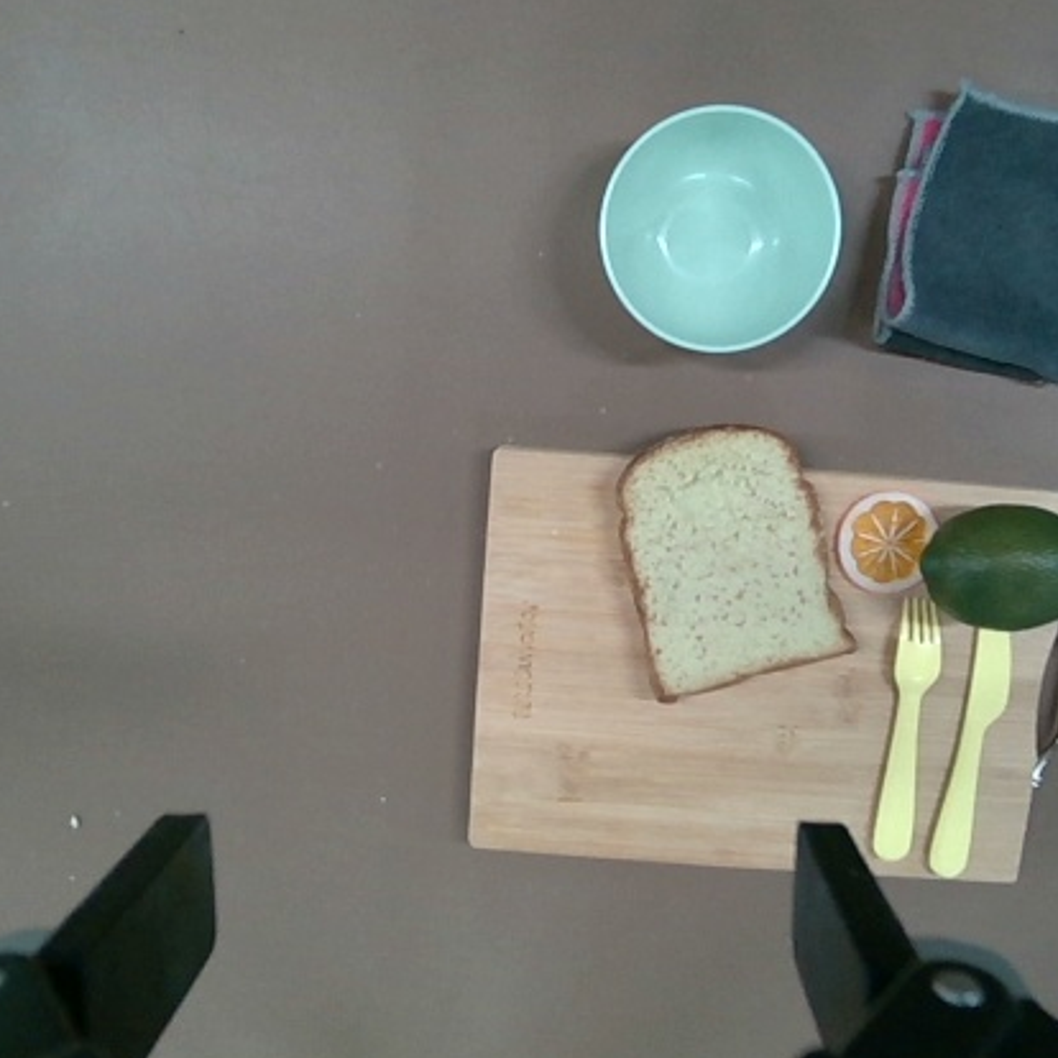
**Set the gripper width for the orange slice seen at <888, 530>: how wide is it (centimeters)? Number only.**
5

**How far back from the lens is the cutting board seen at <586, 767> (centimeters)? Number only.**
58

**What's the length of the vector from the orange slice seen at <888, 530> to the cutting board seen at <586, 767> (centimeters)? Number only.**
22

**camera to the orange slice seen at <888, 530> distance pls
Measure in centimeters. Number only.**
55

